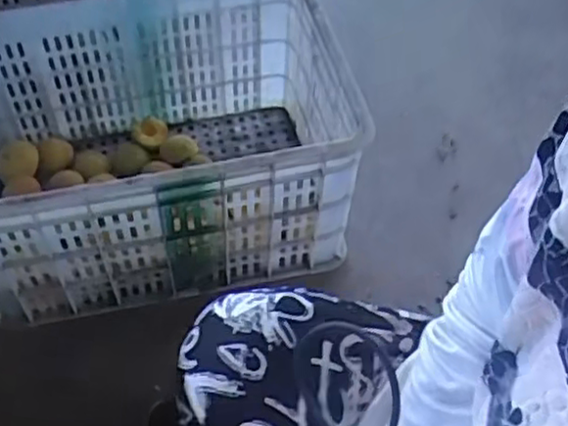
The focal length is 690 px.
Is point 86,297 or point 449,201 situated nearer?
point 86,297

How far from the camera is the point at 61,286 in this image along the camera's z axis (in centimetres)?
92.1

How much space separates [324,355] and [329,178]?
0.411 metres

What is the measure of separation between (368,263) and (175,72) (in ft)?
1.443

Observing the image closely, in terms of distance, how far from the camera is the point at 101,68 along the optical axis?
1.122 m

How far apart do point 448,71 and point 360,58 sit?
0.263m

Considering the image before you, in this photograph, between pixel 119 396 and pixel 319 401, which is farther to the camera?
pixel 119 396

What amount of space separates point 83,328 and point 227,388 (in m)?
0.552

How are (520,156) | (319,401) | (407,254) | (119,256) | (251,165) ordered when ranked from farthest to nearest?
1. (520,156)
2. (407,254)
3. (119,256)
4. (251,165)
5. (319,401)

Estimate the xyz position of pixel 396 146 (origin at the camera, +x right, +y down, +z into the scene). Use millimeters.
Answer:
(177, -106, 1112)

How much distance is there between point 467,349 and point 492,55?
43.11 inches

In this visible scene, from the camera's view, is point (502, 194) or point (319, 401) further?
point (502, 194)

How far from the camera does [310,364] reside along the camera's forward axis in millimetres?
444

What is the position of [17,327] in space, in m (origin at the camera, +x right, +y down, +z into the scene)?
(-0.374, 0.161, 0.953)

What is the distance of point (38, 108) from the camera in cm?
115.0

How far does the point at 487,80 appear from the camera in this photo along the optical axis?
1358mm

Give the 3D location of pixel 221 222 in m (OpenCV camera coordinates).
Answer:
(-0.080, 0.012, 0.884)

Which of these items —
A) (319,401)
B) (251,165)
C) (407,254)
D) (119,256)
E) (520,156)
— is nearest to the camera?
(319,401)

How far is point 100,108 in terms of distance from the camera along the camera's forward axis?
1.168 meters

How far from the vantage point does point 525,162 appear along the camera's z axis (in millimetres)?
1164

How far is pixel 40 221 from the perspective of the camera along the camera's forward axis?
2.609ft

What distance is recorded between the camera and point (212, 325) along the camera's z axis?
0.469 m

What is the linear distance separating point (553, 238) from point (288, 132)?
0.911 meters
